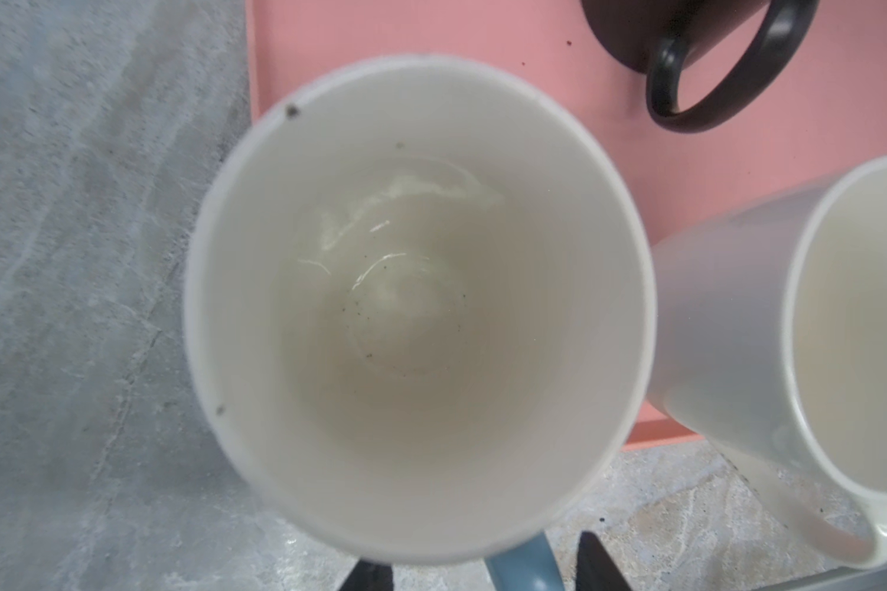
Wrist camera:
finger-to-pale blue cup at [420, 311] gap (centimetres): 9.7
